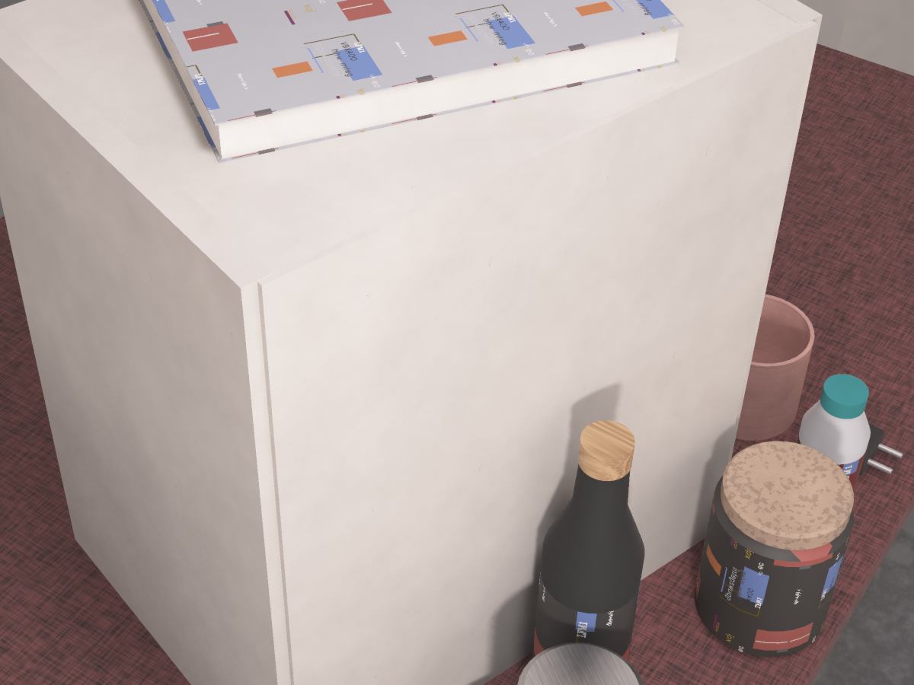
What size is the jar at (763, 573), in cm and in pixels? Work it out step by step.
Actual size ≈ 14.3 cm
Edges: (741, 651), (802, 444)
Size in pixels = sqrt((802 - 741)^2 + (651 - 444)^2) = 216 px
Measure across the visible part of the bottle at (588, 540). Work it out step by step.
Actual size ≈ 5.8 cm
Edges: (544, 536), (643, 546)
Size in pixels = sqrt((643 - 544)^2 + (546 - 536)^2) = 100 px
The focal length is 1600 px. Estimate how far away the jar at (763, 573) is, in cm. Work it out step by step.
Distance = focal length * actual size / size in pixels = 1600 * 14.3 / 216 = 105.9 cm
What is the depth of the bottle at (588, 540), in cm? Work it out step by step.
Distance = focal length * actual size / size in pixels = 1600 * 5.8 / 100 = 92.8 cm
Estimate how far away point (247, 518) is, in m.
0.80
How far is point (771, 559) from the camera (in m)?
0.98
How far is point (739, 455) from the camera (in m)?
1.02
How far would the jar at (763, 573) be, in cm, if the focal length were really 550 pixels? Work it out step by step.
Distance = focal length * actual size / size in pixels = 550 * 14.3 / 216 = 36.4 cm
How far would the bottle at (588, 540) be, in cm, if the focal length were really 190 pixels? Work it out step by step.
Distance = focal length * actual size / size in pixels = 190 * 5.8 / 100 = 11.0 cm
